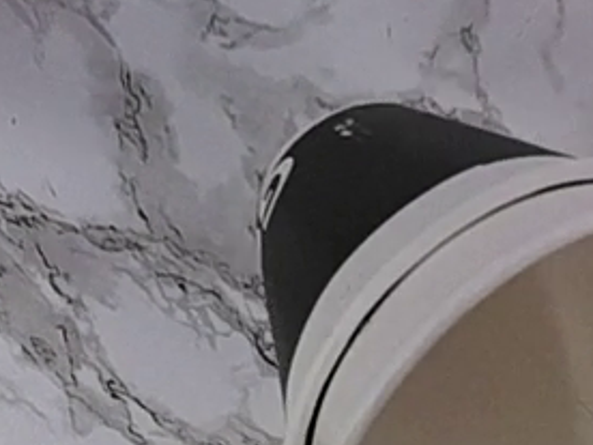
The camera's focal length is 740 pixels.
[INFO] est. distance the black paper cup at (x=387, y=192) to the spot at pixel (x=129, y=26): 24 cm
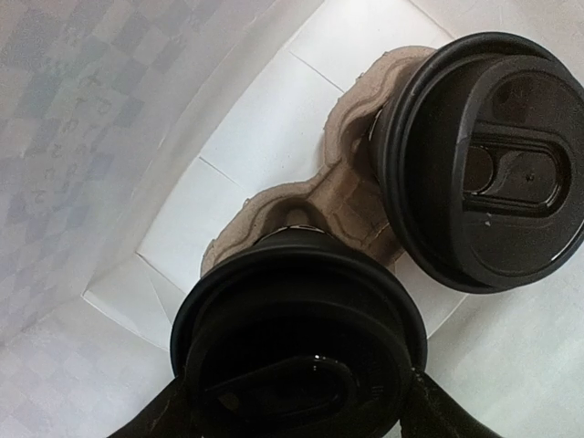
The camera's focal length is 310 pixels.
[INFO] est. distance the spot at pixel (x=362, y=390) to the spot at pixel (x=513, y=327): 17 cm
